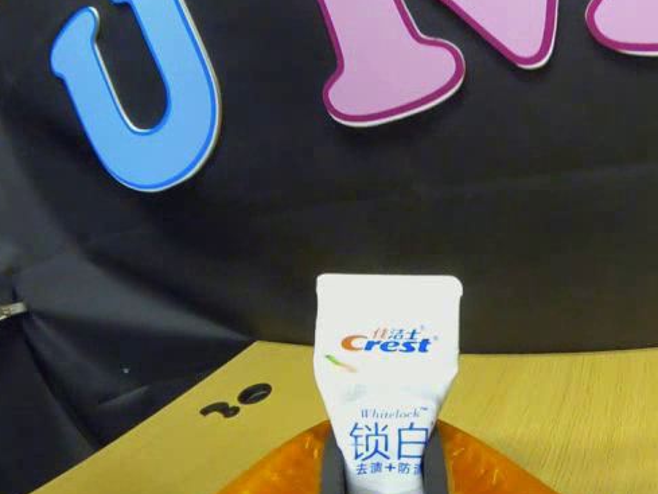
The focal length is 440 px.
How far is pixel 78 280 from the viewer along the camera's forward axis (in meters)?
0.790

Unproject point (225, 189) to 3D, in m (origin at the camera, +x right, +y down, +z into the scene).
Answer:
(-0.124, -0.076, 0.499)

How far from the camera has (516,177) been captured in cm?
31.4

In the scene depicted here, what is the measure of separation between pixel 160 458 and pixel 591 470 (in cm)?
52.6

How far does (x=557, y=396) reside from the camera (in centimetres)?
35.4

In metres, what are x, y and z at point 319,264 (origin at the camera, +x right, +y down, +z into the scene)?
(-0.011, 0.023, 0.506)

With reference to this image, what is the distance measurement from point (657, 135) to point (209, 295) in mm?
630

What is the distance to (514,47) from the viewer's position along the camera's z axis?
0.254m

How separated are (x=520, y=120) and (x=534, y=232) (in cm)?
11.1

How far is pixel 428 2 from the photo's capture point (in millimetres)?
265

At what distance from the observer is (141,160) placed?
53.7cm

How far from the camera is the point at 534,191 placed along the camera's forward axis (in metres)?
0.314

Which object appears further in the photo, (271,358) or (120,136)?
(271,358)

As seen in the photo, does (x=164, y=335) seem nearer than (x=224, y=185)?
No

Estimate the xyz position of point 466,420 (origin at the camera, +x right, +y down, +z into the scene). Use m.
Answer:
(0.131, 0.197, 0.383)

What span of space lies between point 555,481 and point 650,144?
30.4 cm

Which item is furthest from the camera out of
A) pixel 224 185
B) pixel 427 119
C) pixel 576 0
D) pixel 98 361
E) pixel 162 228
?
pixel 98 361

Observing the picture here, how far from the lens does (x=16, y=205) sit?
76.5cm

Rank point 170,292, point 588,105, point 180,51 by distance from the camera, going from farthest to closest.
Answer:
point 170,292, point 180,51, point 588,105

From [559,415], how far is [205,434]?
44.6 centimetres

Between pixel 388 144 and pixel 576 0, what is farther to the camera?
pixel 388 144

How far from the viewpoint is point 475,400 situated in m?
0.407

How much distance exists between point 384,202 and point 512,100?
163 mm
